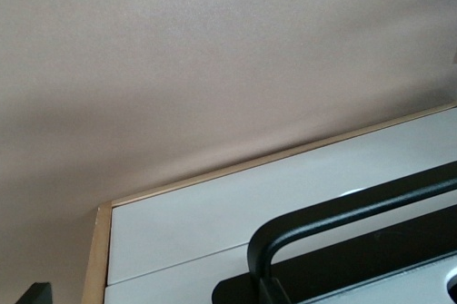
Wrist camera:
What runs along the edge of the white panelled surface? A narrow light brown strip runs along the edge of the white panelled surface.
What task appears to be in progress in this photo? The task is not certain, but the camera may be approaching a handle-like bar in order to grasp it.
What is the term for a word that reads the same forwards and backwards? Such a word is called a palindrome.
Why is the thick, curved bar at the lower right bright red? It is black, not red.
lateral offset of the handle near column 359, row 204 from the gripper fingers in millimetres? Right: 86 millimetres.
In the gripper frame, where vertically is the handle near column 359, row 204 compared with the gripper's line of pointing in millimetres? Up: 43 millimetres.
Work out how far the handle near column 359, row 204 is from the camera's viewpoint. Report lengths in millimetres. 147 millimetres.
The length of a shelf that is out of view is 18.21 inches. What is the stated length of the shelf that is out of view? 18.21 inches
